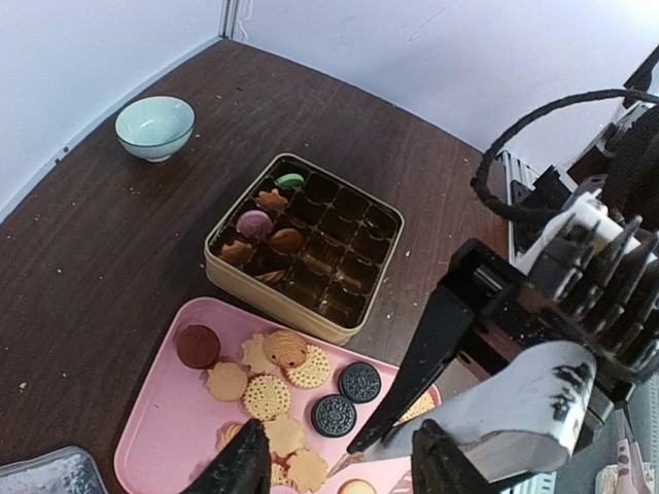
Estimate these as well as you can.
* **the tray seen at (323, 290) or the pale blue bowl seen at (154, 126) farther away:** pale blue bowl
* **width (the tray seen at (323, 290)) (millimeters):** 182
